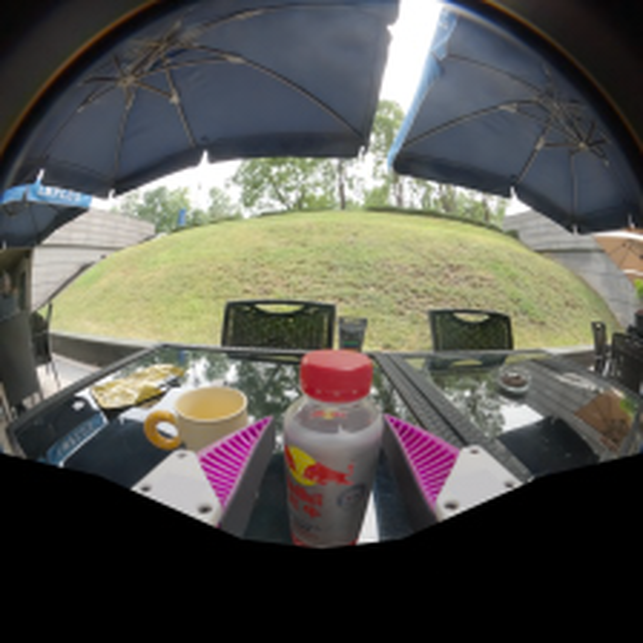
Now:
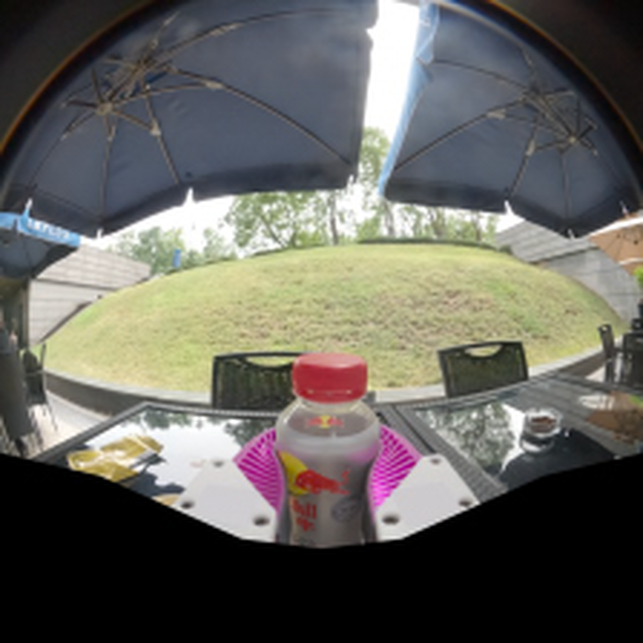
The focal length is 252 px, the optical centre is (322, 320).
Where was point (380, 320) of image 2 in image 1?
[381, 285]
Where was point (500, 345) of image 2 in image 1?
[488, 316]
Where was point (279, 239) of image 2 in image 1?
[286, 201]
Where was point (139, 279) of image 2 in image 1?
[143, 238]
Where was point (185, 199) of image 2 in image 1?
[199, 161]
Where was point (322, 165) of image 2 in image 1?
[336, 134]
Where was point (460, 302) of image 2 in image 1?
[461, 277]
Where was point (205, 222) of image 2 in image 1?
[211, 182]
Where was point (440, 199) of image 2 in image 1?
[448, 177]
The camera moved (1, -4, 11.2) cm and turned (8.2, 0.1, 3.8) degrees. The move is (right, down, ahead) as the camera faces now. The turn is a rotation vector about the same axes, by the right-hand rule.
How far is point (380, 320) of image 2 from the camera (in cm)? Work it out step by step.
In image 1: (381, 285)
Lens distortion: small
Corrected for the turn = (381, 285) rotated by (-8.2, -0.1, -3.8) degrees = (379, 318)
Shift in y = 318 - 320 = -2 px, too small to triangulate
Depth by eye ≈ 336.5 cm
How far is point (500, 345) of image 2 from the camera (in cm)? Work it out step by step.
In image 1: (488, 316)
Lens distortion: too large to triangulate
Depth by eye ≈ 86.3 cm
